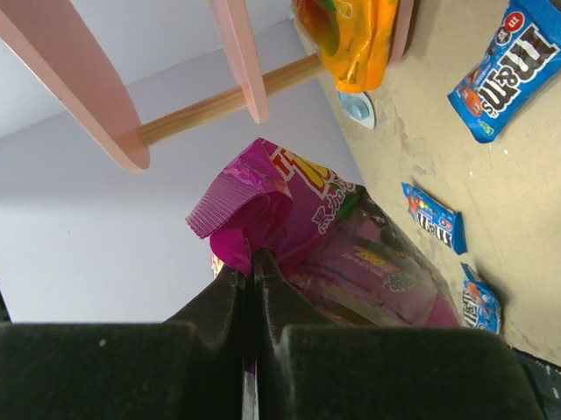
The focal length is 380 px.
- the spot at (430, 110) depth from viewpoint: 463 mm
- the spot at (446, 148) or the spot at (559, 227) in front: The spot at (559, 227)
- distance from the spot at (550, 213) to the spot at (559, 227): 14 mm
